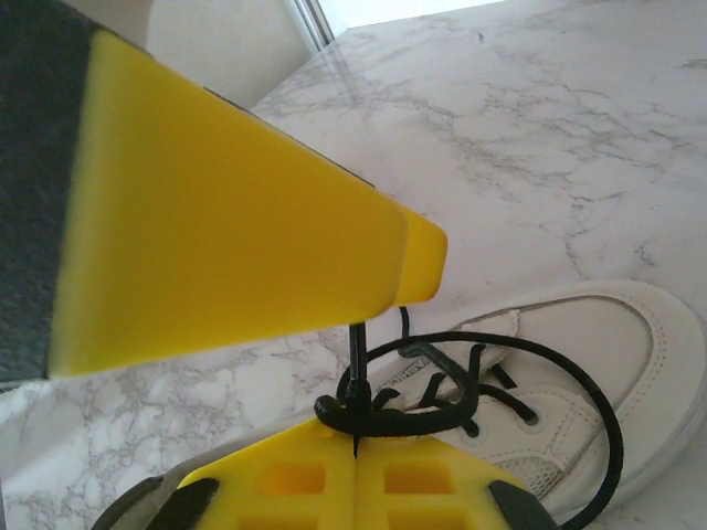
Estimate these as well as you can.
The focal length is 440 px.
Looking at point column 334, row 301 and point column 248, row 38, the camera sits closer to point column 334, row 301.
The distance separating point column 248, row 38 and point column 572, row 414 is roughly 77.4 centimeters.
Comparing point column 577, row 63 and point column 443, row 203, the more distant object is point column 577, row 63.
